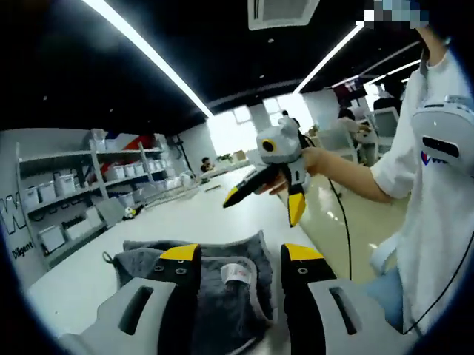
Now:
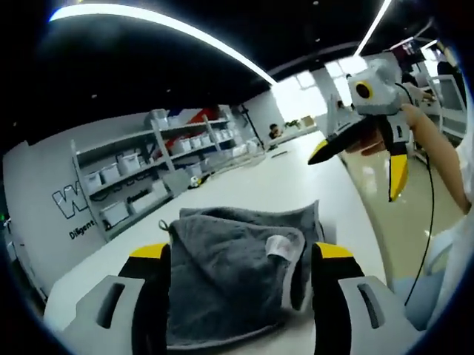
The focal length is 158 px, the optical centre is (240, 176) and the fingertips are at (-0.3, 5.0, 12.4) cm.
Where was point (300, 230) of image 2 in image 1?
[248, 258]
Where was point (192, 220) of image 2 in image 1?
[140, 254]
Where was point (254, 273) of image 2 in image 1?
[219, 297]
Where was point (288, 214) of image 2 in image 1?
[234, 244]
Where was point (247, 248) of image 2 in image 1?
[202, 277]
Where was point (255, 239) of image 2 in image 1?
[207, 269]
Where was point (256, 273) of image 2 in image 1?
[221, 297]
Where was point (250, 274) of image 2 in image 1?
[215, 300]
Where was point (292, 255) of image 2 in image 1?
[249, 279]
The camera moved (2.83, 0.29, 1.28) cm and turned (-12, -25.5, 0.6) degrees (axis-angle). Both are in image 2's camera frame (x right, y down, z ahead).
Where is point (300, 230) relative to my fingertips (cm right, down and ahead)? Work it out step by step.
Match in image 1: (248, 258)
Lens distortion: too large to triangulate
Estimated depth ≈ 20.5 cm
Right of the camera ≈ 8.6 cm
Down from the camera ≈ 7.7 cm
From the fingertips = (right, down, depth) - fingertips = (8.6, 7.7, 20.5) - (-0.3, 5.0, 12.4) = (8.9, 2.7, 8.1) cm
Would closing now pinch that exact spot? no
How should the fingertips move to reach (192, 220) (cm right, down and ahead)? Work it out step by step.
Match in image 1: (140, 254)
Lens distortion: too large to triangulate
Estimated depth ≈ 28.7 cm
Right of the camera ≈ -9.1 cm
Down from the camera ≈ 8.5 cm
From the fingertips = (right, down, depth) - fingertips = (-9.1, 8.5, 28.7) - (-0.3, 5.0, 12.4) = (-8.8, 3.5, 16.3) cm
Would closing now pinch that exact spot? no
